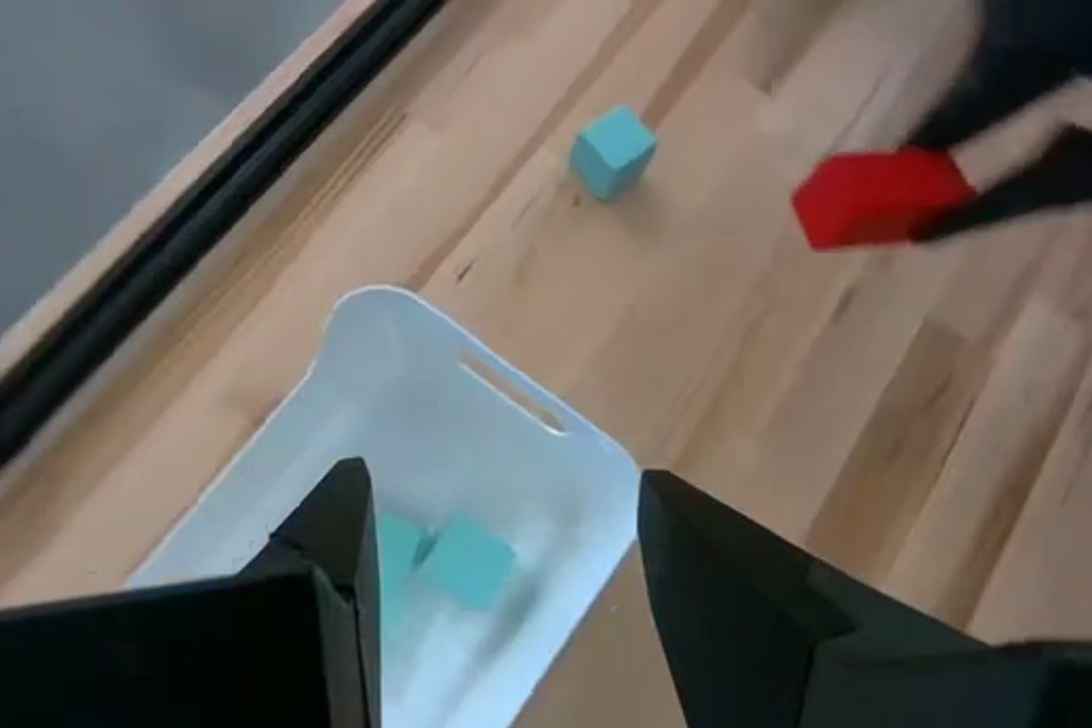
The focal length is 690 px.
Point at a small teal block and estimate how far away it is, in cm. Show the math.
Pixel: (612, 152)
Opposite edges: (580, 180), (644, 122)
Apparent span = sqrt((644 - 580)^2 + (180 - 122)^2) = 86 px
Physical span ≈ 4.2 cm
Distance = focal length * physical span / apparent span = 690 * 4.2 / 86 = 33.7 cm
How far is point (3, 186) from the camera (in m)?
1.265
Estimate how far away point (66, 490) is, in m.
0.300
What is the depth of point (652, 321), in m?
0.345
